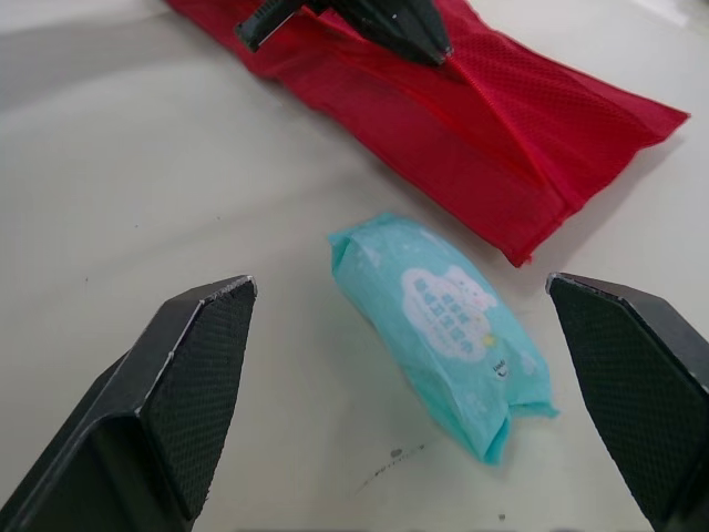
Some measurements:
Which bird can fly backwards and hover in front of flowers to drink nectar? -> The hummingbird can fly backwards and hover while it drinks nectar.
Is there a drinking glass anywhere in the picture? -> No, there isn't.
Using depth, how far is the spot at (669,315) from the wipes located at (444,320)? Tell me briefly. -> Roughly 8.2 centimeters in a straight line.
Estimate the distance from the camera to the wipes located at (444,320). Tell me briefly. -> Around 14.9 centimeters.
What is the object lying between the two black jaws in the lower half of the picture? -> It is a small, soft teal packet with a white cartoon print on it.
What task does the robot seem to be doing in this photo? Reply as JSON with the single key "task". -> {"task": "handling a small packet and a fabric pouch, perhaps to put the packet in the pouch"}
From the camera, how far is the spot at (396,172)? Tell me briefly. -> About 21.6 centimeters.
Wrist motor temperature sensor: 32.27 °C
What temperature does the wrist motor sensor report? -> 32.27 °C
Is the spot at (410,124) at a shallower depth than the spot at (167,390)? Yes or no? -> no
